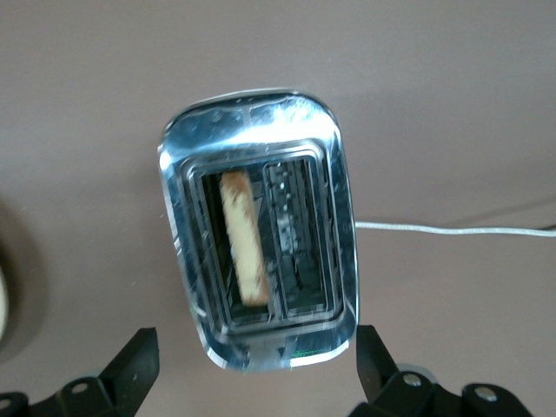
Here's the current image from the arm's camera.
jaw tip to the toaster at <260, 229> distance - 13.1 centimetres
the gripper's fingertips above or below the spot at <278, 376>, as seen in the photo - above
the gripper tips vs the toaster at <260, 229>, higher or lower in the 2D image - lower
